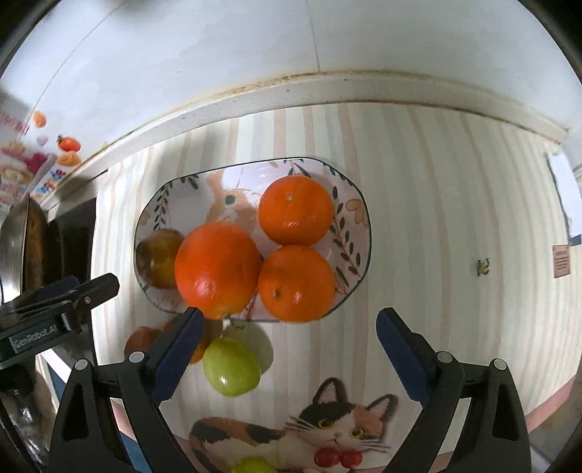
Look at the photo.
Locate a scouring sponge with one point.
not in view

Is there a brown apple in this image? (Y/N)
Y

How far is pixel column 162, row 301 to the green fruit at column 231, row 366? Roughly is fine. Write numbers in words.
twelve centimetres

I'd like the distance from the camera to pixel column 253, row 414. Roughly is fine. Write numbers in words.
twenty-one centimetres

